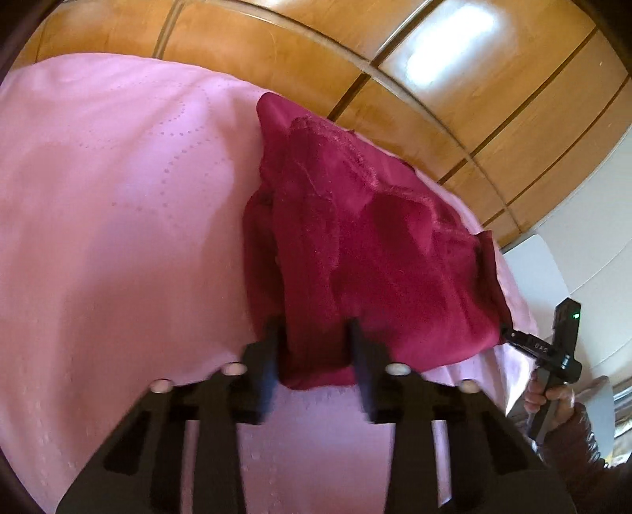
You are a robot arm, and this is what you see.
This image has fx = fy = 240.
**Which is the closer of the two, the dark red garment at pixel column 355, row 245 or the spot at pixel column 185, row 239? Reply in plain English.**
Of the dark red garment at pixel column 355, row 245 and the spot at pixel column 185, row 239, nearest the camera position is the spot at pixel column 185, row 239.

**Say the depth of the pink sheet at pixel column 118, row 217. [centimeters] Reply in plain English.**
The pink sheet at pixel column 118, row 217 appears at a camera distance of 10.6 centimeters.

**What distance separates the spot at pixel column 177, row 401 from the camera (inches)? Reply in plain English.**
The camera sees the spot at pixel column 177, row 401 at a depth of 2.4 inches.

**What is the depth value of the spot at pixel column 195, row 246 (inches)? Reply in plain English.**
The spot at pixel column 195, row 246 lies at roughly 5.0 inches from the camera.

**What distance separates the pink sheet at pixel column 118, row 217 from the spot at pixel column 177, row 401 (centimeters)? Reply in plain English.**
distance from the pink sheet at pixel column 118, row 217 to the spot at pixel column 177, row 401 is roughly 11.1 centimeters

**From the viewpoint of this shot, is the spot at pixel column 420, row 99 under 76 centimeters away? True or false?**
True.

